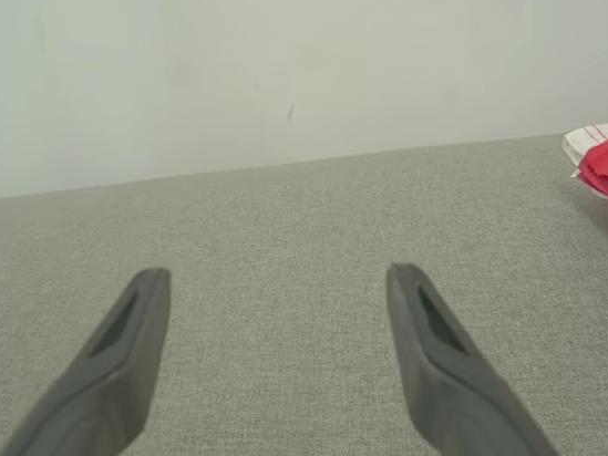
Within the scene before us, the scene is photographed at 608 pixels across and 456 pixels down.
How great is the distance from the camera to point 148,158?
0.692m

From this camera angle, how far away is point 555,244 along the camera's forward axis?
0.991 ft

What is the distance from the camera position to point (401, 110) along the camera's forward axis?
24.75 inches

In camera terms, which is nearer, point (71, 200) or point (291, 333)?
point (291, 333)

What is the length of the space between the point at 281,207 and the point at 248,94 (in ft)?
0.932

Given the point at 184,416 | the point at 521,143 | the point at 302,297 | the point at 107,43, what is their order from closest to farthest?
the point at 184,416 → the point at 302,297 → the point at 521,143 → the point at 107,43

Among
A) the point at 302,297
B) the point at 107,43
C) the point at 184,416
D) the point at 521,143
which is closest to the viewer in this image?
the point at 184,416

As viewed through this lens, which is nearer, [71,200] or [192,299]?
[192,299]

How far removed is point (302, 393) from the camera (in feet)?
0.778

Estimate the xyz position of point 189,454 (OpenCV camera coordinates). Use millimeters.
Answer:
(-48, 96, 220)

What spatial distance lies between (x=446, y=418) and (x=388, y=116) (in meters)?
0.583

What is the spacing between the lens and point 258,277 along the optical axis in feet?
1.037

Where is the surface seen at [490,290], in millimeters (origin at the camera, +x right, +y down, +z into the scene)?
(95, 32, 275)

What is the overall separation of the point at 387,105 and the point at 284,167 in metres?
0.202

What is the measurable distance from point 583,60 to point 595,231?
35.3cm

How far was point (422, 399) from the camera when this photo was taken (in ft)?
0.279

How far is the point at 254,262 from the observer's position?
332 millimetres

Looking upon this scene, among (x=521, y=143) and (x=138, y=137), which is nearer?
(x=521, y=143)

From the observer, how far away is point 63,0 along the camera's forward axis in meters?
0.614

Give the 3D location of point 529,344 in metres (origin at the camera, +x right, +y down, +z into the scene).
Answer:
(0.102, 0.053, 0.242)

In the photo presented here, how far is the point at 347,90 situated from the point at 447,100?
0.113 meters

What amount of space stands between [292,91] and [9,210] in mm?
327

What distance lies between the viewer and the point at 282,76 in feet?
2.054
